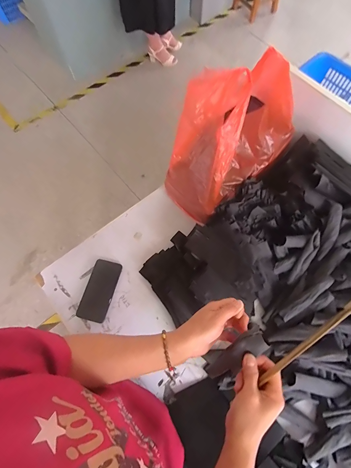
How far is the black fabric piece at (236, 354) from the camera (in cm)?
45.5
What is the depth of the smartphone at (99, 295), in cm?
73.1
